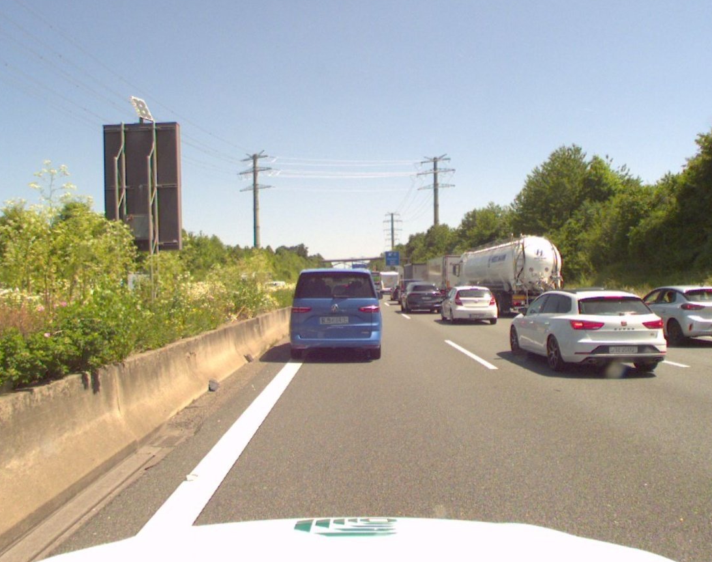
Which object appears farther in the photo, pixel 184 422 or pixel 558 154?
pixel 558 154

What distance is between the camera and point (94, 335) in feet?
18.1

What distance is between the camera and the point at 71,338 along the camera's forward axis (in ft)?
16.9

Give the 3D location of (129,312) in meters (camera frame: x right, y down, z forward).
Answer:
(-2.42, 0.33, 6.66)

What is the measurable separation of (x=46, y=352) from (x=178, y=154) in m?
6.37

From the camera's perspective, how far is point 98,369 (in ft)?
18.6

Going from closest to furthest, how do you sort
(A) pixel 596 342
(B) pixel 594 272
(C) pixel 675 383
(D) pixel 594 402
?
(D) pixel 594 402 < (C) pixel 675 383 < (A) pixel 596 342 < (B) pixel 594 272

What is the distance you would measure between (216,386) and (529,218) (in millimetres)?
67919

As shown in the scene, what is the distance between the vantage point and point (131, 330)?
6594 millimetres

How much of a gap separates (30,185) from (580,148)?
217ft

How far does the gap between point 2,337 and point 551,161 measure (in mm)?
69264

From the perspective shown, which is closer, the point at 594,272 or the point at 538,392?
the point at 538,392

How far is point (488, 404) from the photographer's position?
26.4 ft

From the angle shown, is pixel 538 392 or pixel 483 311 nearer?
pixel 538 392

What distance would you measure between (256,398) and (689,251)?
120 feet

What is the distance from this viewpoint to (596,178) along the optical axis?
6303 centimetres

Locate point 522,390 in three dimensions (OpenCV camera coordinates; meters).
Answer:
(2.35, 1.54, 9.06)

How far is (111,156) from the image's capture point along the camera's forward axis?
10358 mm

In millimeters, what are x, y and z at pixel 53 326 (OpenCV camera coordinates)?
(-2443, 364, 5018)

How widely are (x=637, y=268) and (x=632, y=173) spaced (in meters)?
23.4

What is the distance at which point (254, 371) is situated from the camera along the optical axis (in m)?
11.1

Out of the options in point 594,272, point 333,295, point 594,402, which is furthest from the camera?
point 594,272

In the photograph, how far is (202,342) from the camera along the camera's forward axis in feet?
31.7
